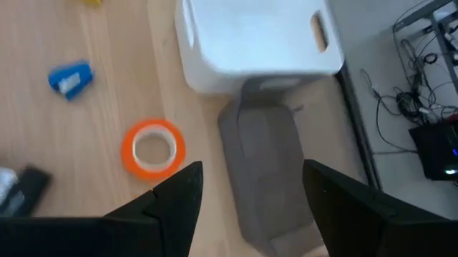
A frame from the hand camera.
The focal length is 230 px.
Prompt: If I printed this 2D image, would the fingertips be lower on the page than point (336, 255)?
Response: no

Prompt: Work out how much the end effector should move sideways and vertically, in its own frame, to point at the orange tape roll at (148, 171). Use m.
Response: 0.089 m to the left; 0.061 m down

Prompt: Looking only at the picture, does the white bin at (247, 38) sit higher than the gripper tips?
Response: yes

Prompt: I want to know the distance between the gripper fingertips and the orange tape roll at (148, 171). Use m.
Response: 0.146 m

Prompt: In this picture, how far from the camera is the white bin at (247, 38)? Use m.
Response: 0.340 m

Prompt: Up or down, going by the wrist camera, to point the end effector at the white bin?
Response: up

